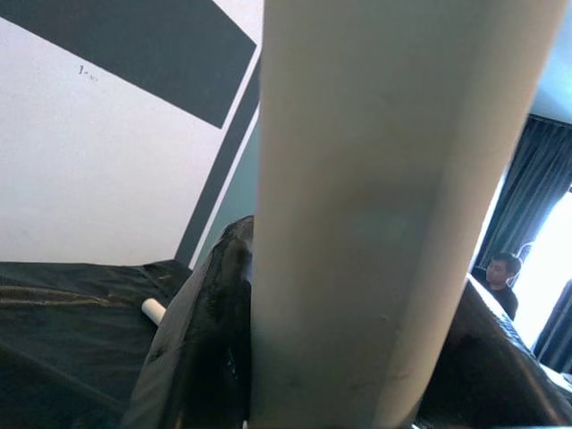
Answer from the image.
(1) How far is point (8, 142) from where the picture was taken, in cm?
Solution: Approximately 46 cm
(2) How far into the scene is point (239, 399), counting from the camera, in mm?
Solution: Approximately 61 mm
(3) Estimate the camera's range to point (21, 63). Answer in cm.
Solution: Approximately 44 cm
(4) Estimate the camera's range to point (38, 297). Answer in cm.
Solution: Approximately 51 cm
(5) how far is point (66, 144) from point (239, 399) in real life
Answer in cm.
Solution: Approximately 57 cm
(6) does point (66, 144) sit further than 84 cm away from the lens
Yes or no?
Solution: No
